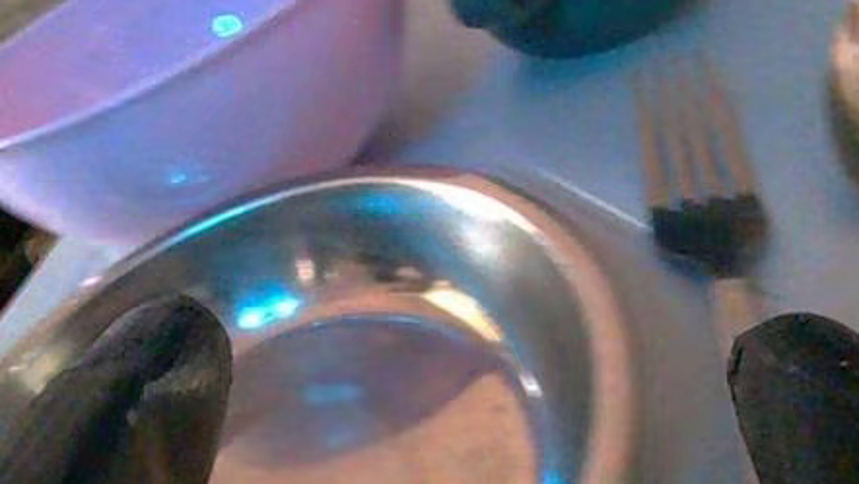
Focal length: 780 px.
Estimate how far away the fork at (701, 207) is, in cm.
15.0
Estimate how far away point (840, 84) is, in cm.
15.5
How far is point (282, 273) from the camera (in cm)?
18.1
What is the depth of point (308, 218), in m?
0.174
